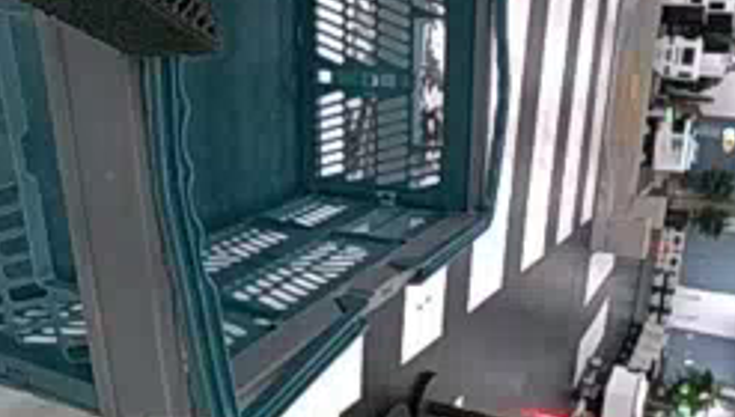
closest between the crate at [254, 132] and point [197, 293] = Point [197, 293].
extra depth of point [668, 284] over point [537, 195] = 9289 mm.
true distance point [694, 347] to the crate at [254, 132] = 15088 mm.
closest between point [694, 347] and point [352, 159] = Point [352, 159].
deeper of point [260, 183] and point [93, 260] = Point [260, 183].
3D distance between point [352, 159] and point [537, 195] = 3803 mm.
Distance (point [668, 284], point [93, 260]) = 14916 mm.
